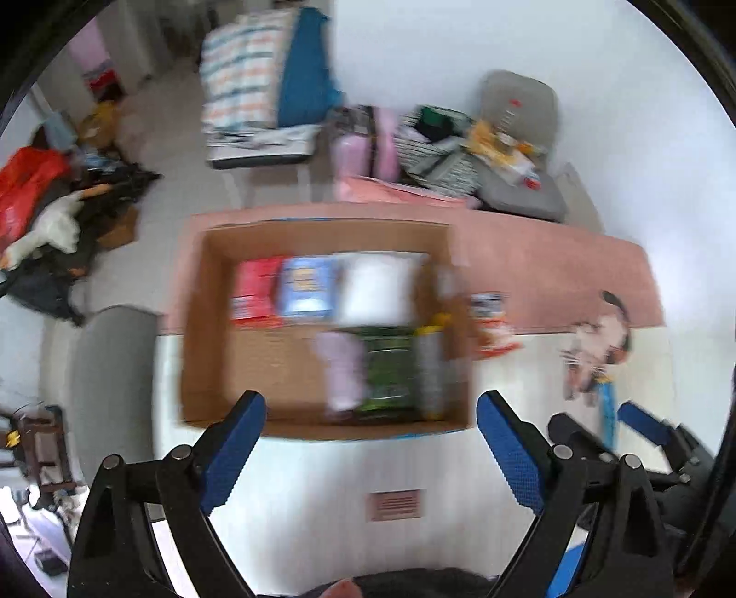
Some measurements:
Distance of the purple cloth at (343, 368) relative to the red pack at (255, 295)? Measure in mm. Approximately 157 millimetres.
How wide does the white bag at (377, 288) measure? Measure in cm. Approximately 9.6 centimetres.
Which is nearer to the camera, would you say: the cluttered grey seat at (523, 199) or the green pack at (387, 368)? The green pack.
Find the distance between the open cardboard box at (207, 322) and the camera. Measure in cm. Approximately 33.8 centimetres.
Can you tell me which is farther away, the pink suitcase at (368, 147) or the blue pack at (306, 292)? The pink suitcase.
